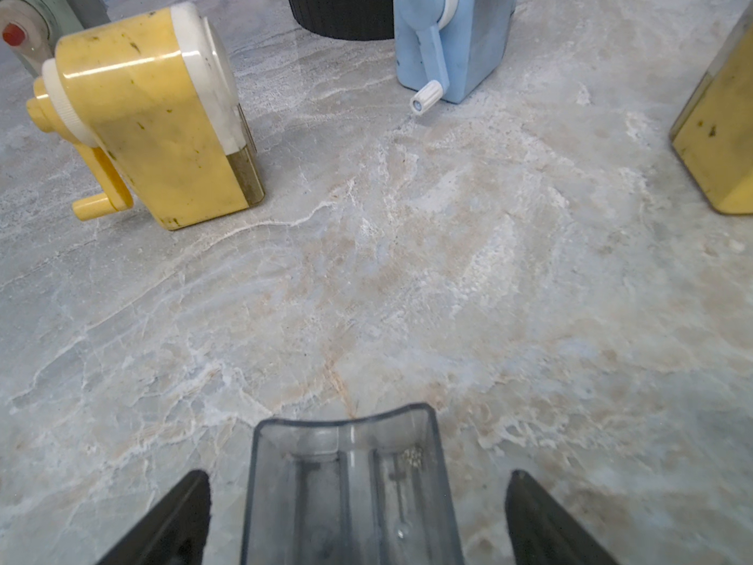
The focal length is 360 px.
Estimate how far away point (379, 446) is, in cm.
13.2
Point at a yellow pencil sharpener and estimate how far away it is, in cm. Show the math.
Location: (135, 92)
Edges: (74, 146), (238, 98)
Size in the image = √((238 - 74)² + (146 - 98)²) = 171 px
True size ≈ 7.8 cm
Distance = focal length × true size / size in the image = 360 × 7.8 / 171 = 16.4 cm
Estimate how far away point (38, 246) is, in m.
0.21
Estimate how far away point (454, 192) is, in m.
0.20
